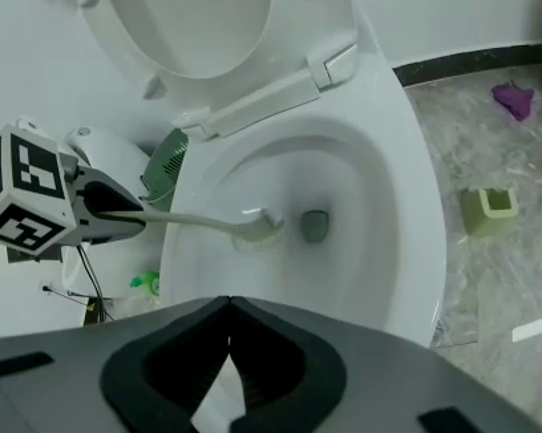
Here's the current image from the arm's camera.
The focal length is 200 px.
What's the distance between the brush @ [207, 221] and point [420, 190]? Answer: The brush @ [207, 221] and point [420, 190] sit about 29.9 centimetres from each other.
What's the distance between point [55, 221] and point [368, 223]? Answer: Point [55, 221] and point [368, 223] sit about 37.2 centimetres from each other.
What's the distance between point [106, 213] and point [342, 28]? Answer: Point [106, 213] and point [342, 28] sit about 37.8 centimetres from each other.
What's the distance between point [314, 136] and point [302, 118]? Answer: Point [314, 136] and point [302, 118] sit about 3.4 centimetres from each other.
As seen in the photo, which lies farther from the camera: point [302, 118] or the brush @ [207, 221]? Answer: Of point [302, 118] and the brush @ [207, 221], the more remote from the camera is the brush @ [207, 221].
